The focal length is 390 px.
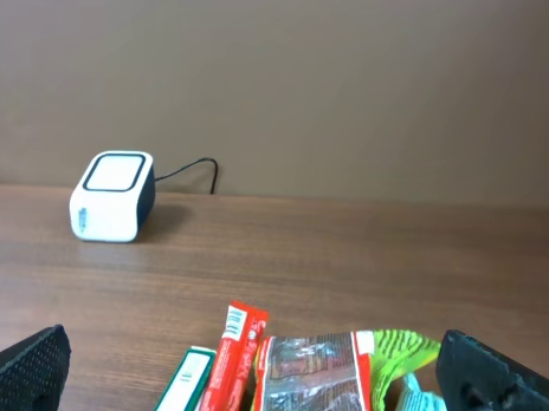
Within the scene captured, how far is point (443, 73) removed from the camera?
556 millimetres

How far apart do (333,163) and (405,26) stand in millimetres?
216

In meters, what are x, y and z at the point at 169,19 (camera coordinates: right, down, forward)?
(-0.150, -0.266, 0.538)

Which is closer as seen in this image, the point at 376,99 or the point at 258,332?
the point at 258,332

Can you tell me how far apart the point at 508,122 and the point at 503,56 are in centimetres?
9.6

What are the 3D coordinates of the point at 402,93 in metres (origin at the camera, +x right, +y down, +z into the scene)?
(0.186, -0.163, 0.570)

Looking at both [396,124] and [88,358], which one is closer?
[88,358]

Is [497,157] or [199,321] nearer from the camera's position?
[199,321]

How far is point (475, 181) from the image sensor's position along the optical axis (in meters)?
0.624

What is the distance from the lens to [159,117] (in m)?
0.600

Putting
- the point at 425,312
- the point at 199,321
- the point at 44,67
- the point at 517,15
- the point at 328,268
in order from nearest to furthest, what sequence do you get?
the point at 199,321 < the point at 425,312 < the point at 328,268 < the point at 517,15 < the point at 44,67

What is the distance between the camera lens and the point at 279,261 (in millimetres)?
468

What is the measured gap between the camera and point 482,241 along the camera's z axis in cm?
53.1

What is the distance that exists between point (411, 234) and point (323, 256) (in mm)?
143

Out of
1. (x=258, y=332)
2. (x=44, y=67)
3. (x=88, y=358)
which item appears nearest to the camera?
(x=258, y=332)

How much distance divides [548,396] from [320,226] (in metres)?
0.488

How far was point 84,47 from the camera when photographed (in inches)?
22.05

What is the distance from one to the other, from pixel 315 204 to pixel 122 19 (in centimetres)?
39.9

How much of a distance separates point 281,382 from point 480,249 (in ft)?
1.248

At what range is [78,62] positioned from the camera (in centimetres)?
56.9

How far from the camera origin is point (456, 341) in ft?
0.294

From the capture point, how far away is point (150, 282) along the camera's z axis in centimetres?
41.9

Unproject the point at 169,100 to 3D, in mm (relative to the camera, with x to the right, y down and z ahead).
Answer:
(-163, -163, 588)
